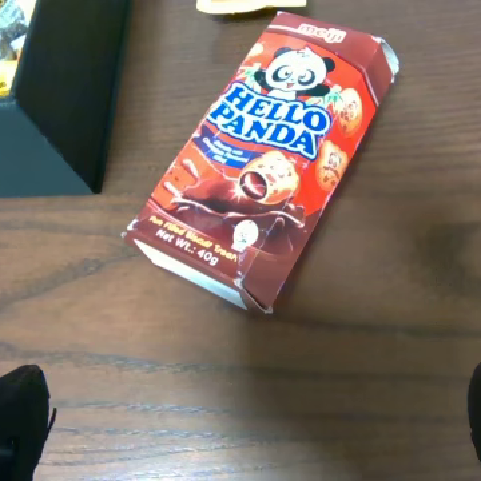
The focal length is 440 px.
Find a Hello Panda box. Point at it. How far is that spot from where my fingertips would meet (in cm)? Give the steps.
Where the fingertips would meet: pixel (250, 398), depth ≈ 9.5 cm
Hello Panda box: pixel (223, 225), depth ≈ 17.8 cm
Forward = object depth − fingertip depth = 17.8 − 9.5 = 8.3 cm
Right of the fingertips ≈ -1.1 cm
Down from the fingertips ≈ -4.0 cm
Total distance = √(forward² + right² + down²) = √(8.3² + (-1.1)² + (-4.0)²) = 9.3 cm
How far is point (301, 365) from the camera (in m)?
0.20
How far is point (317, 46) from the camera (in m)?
0.21
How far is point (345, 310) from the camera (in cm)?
20.3
